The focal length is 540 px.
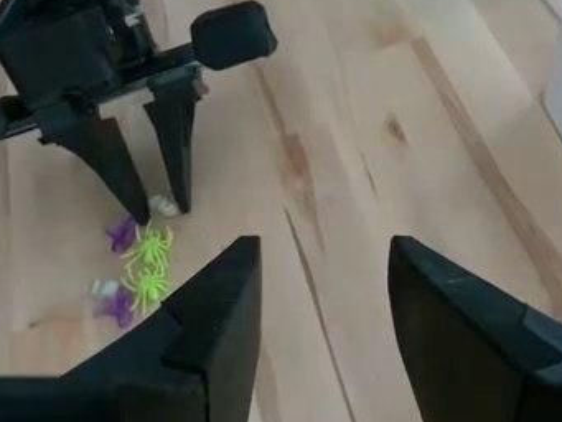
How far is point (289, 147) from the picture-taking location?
13.64 inches

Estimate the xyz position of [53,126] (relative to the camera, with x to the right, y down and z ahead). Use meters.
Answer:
(-0.123, -0.046, 0.288)

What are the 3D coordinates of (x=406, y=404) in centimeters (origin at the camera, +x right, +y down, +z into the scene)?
(6.3, 9.6, 27.2)

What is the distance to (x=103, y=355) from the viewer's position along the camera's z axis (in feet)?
0.208

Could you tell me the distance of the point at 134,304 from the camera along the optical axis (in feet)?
1.024

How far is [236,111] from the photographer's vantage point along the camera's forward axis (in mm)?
365

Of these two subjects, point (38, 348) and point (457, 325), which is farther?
point (38, 348)

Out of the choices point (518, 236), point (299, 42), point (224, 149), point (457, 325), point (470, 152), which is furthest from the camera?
point (299, 42)

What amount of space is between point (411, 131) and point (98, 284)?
0.702 ft

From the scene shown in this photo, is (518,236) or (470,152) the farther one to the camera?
(470,152)

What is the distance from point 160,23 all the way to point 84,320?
0.232m

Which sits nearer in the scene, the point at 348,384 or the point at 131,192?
the point at 348,384

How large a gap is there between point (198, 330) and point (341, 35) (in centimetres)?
34.8

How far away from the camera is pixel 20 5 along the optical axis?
0.790 feet

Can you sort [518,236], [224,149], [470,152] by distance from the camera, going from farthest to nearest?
[224,149] → [470,152] → [518,236]

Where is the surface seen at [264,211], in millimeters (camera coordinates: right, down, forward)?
(-10, 0, 329)

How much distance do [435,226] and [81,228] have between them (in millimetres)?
218

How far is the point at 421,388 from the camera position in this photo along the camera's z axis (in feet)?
0.300

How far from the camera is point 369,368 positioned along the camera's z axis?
28.2 centimetres

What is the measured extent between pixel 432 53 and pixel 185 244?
0.693ft

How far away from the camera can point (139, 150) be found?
36.2cm

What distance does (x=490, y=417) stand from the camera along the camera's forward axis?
6.9 cm

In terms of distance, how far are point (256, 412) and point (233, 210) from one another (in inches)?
4.62
